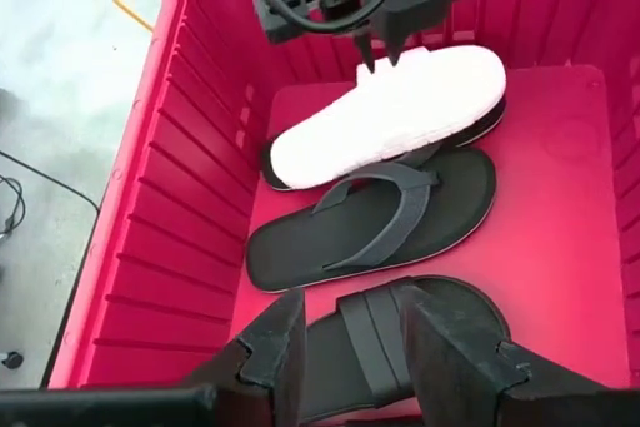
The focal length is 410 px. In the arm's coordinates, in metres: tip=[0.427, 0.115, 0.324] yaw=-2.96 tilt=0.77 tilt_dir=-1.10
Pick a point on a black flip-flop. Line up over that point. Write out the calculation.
Black flip-flop: at (378, 227)
Going straight down, the gripper lands at: (417, 366)
Error right in the image ≈ -0.023 m
Error up in the image ≈ 0.133 m
Image right, in the arm's axes = (cos(yaw), sin(yaw)) = (cos(-2.96), sin(-2.96)) = (-0.984, -0.181)
Image up, in the arm's axes = (-sin(yaw), cos(yaw)) = (0.181, -0.984)
Move = error right * image right + error up * image up = -0.023 * (-0.984, -0.181) + 0.133 * (0.181, -0.984) = (0.047, -0.127) m
Target = tip + move = (0.427, 0.115) + (0.047, -0.127) = (0.474, -0.012) m
Length of the move = sqrt(0.047^2 + (-0.127)^2) = 0.135 m
Already lined up (within 0.02 m)? 0.135 >= 0.02, so no
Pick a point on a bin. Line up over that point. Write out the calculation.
Bin: at (585, 254)
Going straight down, the gripper lands at: (417, 366)
Error right in the image ≈ 0.167 m
Error up in the image ≈ 0.095 m
Image right, in the arm's axes = (cos(yaw), sin(yaw)) = (cos(-2.96), sin(-2.96)) = (-0.984, -0.181)
Image up, in the arm's axes = (-sin(yaw), cos(yaw)) = (0.181, -0.984)
Move = error right * image right + error up * image up = 0.167 * (-0.984, -0.181) + 0.095 * (0.181, -0.984) = (-0.147, -0.124) m
Target = tip + move = (0.427, 0.115) + (-0.147, -0.124) = (0.280, -0.009) m
Length of the move = sqrt((-0.147)^2 + (-0.124)^2) = 0.192 m
Already lined up (within 0.02 m)? 0.192 >= 0.02, so no
